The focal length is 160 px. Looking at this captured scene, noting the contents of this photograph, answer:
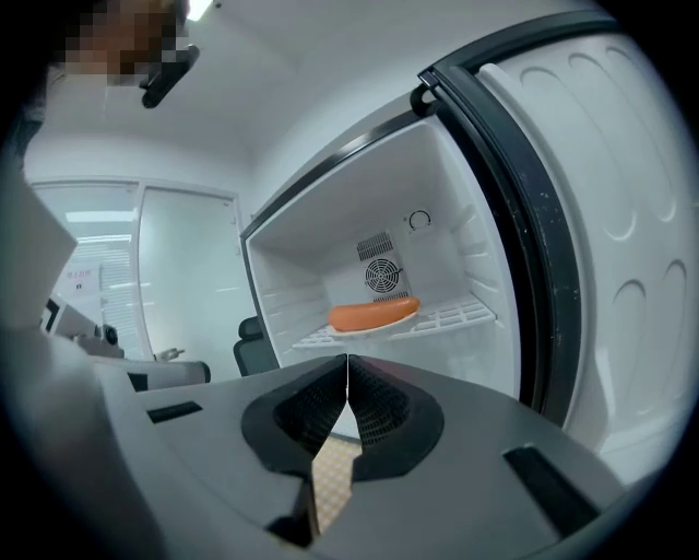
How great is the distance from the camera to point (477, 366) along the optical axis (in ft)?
0.894

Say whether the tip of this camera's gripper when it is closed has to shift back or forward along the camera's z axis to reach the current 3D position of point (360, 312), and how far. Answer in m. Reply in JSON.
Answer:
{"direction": "forward", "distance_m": 0.157}

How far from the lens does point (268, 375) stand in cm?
6.6

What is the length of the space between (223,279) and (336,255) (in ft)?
4.507

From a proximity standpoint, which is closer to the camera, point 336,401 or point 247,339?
point 336,401

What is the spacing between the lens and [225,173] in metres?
1.423

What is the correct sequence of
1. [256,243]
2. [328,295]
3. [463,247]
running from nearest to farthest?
[463,247], [256,243], [328,295]

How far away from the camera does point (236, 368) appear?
1127 millimetres

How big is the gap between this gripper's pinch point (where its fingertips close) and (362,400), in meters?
0.035

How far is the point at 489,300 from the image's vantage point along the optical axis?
0.166 metres

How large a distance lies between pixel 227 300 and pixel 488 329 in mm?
1667

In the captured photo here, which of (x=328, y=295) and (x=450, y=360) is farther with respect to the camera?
(x=328, y=295)

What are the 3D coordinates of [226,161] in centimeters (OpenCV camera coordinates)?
(-143.7, -134.3, 144.4)

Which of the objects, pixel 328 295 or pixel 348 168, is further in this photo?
pixel 328 295

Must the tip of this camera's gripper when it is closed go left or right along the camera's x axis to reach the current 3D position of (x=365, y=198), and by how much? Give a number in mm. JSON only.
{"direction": "right", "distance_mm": 36}

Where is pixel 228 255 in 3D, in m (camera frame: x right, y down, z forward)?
(-1.142, -0.193, 1.365)

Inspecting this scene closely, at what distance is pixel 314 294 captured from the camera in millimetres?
430

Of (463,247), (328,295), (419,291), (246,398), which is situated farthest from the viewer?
(328,295)

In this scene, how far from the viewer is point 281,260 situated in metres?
0.370

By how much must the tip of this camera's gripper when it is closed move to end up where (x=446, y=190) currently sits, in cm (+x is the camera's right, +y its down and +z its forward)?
(14.6, -17.4, 9.5)

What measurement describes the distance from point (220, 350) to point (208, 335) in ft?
0.521

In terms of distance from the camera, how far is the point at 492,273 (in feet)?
0.462

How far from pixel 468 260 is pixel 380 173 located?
0.192 meters

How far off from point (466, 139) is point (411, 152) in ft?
0.255

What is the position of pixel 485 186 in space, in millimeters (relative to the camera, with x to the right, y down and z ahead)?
(128, -84, 118)

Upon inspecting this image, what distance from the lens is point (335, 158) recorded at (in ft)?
0.634

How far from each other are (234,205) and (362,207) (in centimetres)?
184.1
